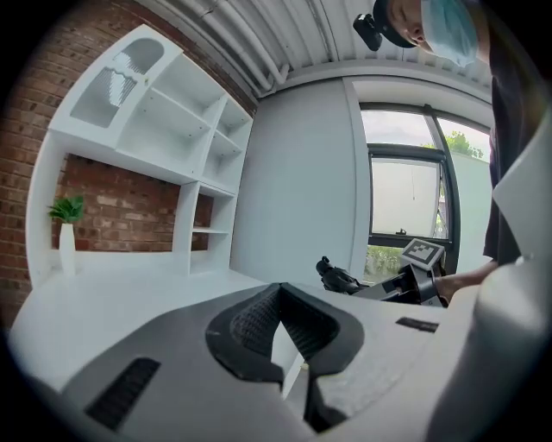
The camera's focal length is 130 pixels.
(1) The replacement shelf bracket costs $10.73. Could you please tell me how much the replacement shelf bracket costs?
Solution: $10.73
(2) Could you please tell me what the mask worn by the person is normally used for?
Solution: Covering the nose and mouth
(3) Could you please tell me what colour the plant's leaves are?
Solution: The plant's leaves are green.
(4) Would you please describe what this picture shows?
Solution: A wide-angle view from a gripper shows a white desk with shelves against a brick wall, a potted plant, a window, and a masked person holding another gripper device on the right.
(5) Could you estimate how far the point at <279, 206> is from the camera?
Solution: ~43.1 in
